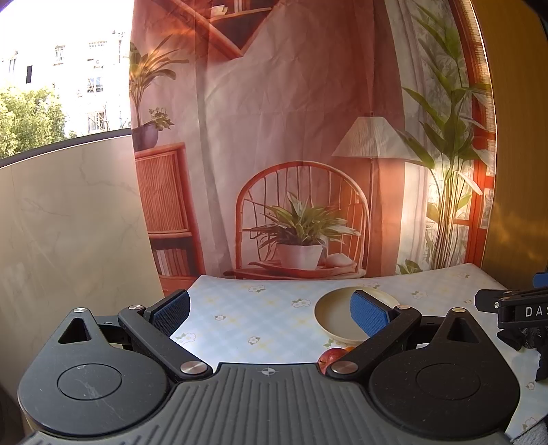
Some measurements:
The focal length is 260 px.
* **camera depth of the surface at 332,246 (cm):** 76.0
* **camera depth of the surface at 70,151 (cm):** 69.8
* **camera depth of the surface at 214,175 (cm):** 73.1
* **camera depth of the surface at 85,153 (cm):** 74.6
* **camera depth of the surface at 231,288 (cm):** 68.1
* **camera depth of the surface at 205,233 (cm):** 79.9
